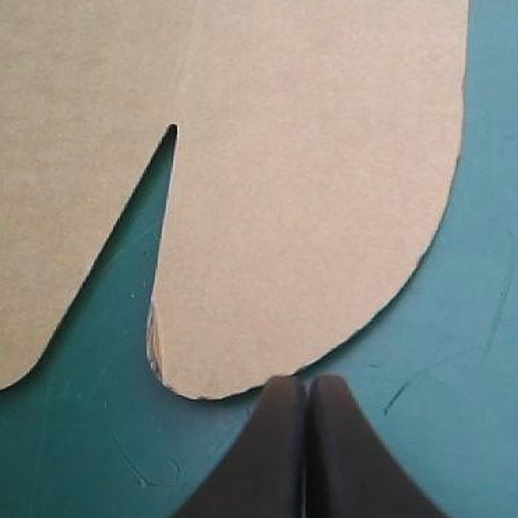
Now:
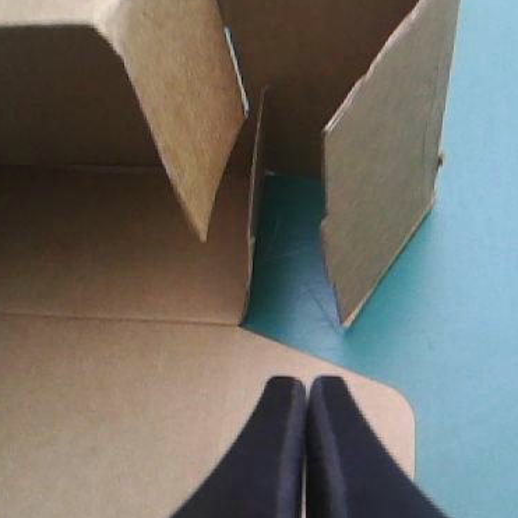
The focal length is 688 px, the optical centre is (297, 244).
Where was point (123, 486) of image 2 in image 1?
[67, 107]
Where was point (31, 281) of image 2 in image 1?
out of view
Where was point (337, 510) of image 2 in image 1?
on the gripper
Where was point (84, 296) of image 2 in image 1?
out of view
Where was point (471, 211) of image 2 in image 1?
out of view
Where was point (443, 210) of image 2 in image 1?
out of view
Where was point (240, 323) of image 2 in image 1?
out of view
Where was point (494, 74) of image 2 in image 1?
out of view
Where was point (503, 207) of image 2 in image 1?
out of view
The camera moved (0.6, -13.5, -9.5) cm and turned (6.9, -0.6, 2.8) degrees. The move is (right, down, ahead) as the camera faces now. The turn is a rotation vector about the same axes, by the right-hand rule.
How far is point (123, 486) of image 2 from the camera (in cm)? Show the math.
Match in image 1: (67, 107)
Lens distortion: small
With the camera's turn undone = (67, 107) rotated by (-6.9, 0.6, -2.8) degrees = (74, 203)
Disparity in y = 203 - 486 = -283 px
Pixels from centre = 203 - 244 = -41 px
Depth = (focal length * move down - pixels from centre * move ahead) / disparity = (688 * (-13.5) - (-41) * (-9.5)) / (-283) = (-9288 - 389.5) / (-283) = -9677.5 / (-283) = 34.2 cm
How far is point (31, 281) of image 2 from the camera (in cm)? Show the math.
Match in image 1: out of view, so can't triangulate
Depth ≈ 40.1 cm
